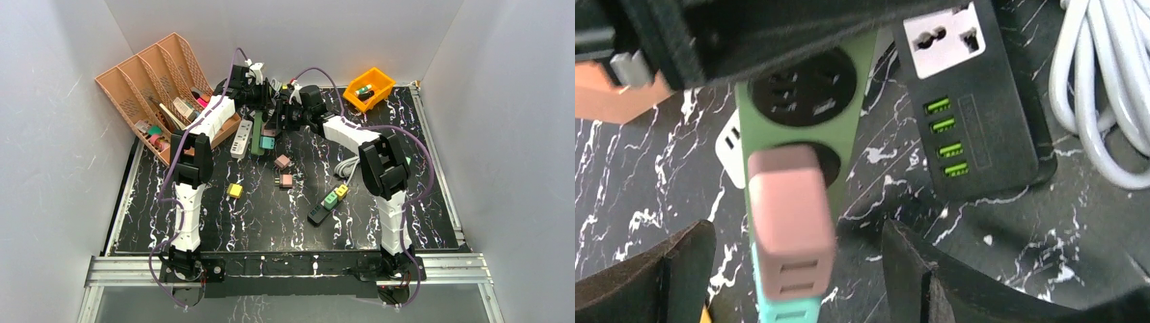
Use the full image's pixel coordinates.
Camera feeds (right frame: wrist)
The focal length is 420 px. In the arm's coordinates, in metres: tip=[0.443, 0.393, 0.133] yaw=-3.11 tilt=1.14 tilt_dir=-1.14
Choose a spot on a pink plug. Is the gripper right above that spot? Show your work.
Pink plug: at (791, 218)
Spot straight below the gripper: (795, 227)
Error right in the image ~ 0.005 m
Error up in the image ~ 0.003 m
Image right, in the arm's axes = (cos(yaw), sin(yaw)) = (cos(-3.11), sin(-3.11)) = (-1.000, -0.032)
Image up, in the arm's axes = (-sin(yaw), cos(yaw)) = (0.032, -1.000)
Move = error right * image right + error up * image up = 0.005 * (-1.000, -0.032) + 0.003 * (0.032, -1.000) = (-0.005, -0.003) m
New position = tip + move = (0.443, 0.393) + (-0.005, -0.003) = (0.438, 0.390) m
Length of the move = sqrt((-0.005)**2 + (-0.003)**2) = 0.006 m
Lined up (within 0.02 m)? 0.006 < 0.02, so yes
